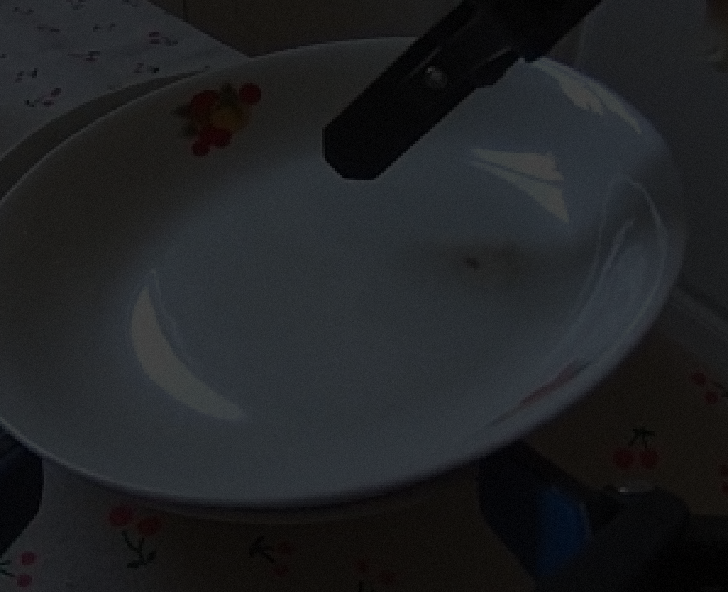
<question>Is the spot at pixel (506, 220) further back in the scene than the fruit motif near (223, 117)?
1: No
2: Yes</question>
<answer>1</answer>
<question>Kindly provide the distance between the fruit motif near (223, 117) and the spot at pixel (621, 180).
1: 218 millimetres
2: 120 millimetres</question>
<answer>2</answer>
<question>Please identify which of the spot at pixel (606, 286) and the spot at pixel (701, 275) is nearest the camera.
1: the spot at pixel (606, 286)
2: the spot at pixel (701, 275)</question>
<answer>1</answer>
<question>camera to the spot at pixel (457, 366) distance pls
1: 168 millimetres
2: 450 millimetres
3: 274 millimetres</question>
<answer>1</answer>
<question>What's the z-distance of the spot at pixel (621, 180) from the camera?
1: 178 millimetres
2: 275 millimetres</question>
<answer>1</answer>
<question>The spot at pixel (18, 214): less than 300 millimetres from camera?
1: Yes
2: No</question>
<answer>1</answer>
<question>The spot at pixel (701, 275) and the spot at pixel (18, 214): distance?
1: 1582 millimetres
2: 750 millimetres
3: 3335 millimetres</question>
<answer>2</answer>
